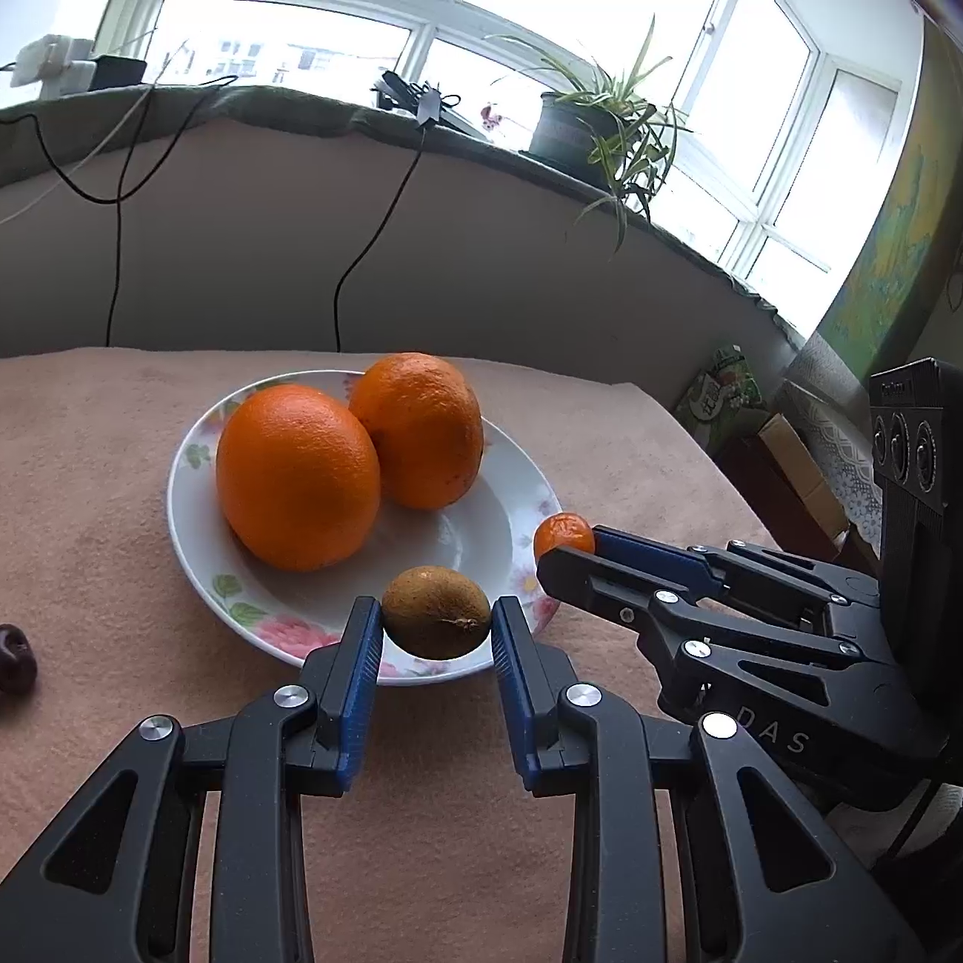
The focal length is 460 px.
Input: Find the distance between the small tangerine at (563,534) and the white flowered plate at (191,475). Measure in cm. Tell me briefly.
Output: About 15.0 centimetres, straight-line.
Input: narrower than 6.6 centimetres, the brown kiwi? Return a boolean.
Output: true
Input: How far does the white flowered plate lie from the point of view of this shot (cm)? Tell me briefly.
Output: About 16.8 centimetres from the camera.
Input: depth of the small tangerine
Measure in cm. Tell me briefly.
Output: Close to 16.6 centimetres.
